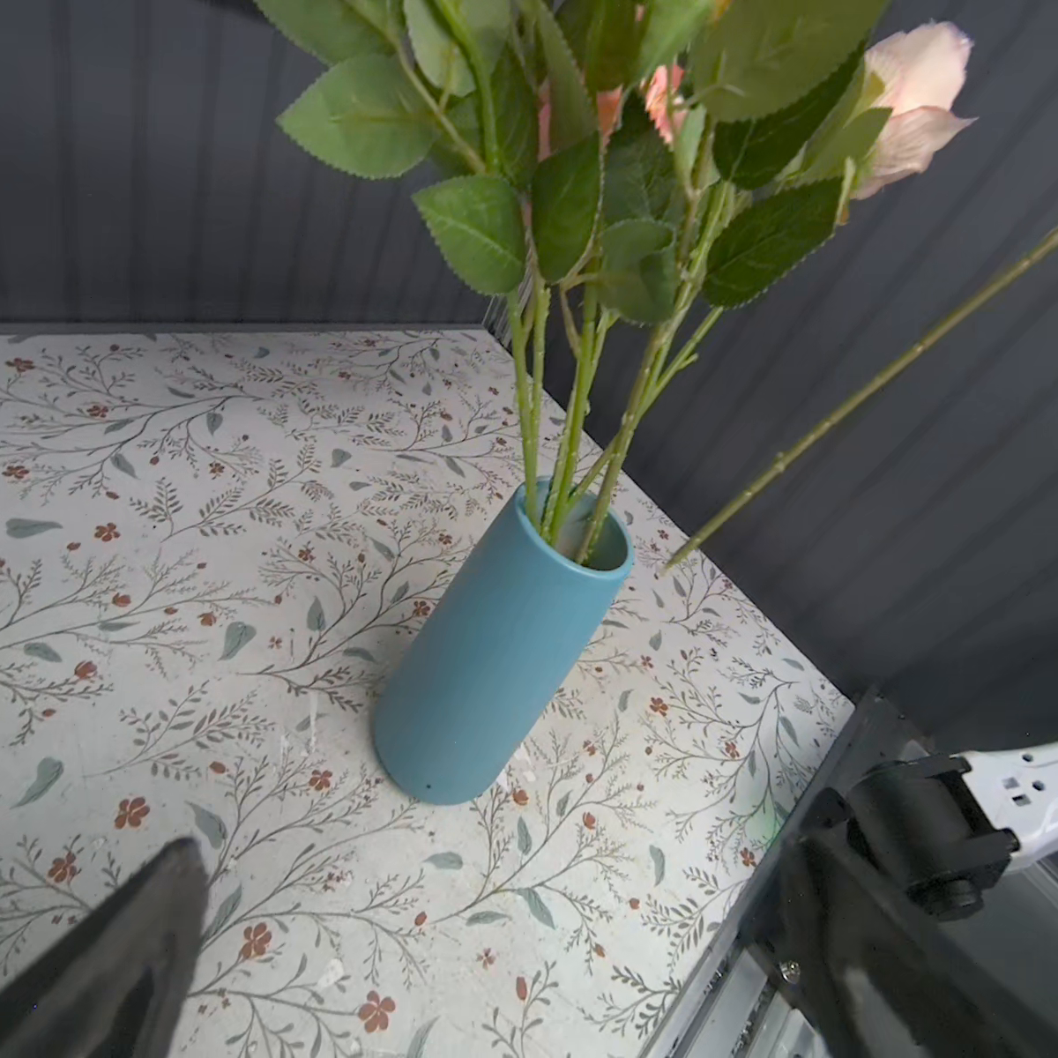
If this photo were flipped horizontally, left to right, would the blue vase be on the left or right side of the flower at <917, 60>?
right

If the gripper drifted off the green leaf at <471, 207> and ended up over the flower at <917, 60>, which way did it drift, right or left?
right

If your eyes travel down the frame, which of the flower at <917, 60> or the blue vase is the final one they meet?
the blue vase

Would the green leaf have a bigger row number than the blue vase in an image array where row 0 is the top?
no

